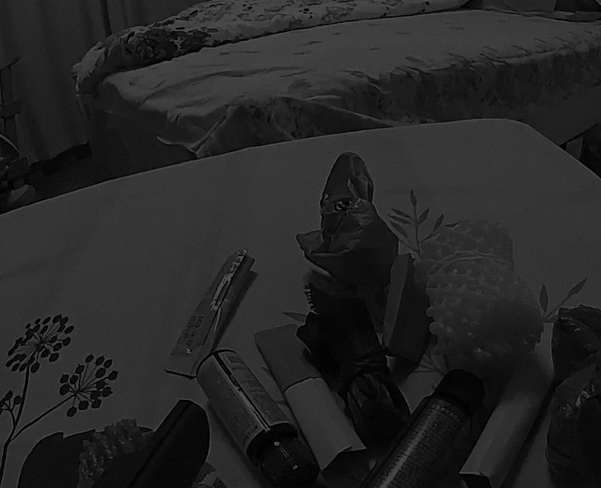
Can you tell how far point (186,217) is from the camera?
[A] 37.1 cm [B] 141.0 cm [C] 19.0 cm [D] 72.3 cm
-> A
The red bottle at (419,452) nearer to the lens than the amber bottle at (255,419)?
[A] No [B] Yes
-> B
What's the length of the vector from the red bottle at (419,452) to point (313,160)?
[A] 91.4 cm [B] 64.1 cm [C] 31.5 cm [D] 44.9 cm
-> C
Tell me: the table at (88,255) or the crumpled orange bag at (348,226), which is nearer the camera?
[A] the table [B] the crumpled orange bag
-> B
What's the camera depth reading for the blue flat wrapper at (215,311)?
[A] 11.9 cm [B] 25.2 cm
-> B
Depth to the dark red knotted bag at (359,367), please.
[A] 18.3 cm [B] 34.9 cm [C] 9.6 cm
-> A
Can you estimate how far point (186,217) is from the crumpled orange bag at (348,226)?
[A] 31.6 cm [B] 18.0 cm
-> B
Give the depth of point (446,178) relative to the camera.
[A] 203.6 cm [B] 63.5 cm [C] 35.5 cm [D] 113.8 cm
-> C
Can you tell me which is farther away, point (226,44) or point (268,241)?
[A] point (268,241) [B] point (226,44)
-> B
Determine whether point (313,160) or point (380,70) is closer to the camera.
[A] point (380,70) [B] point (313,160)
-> B
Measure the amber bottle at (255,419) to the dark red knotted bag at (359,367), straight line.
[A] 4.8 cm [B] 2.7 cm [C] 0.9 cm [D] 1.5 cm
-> A
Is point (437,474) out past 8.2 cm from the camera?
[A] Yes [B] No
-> A
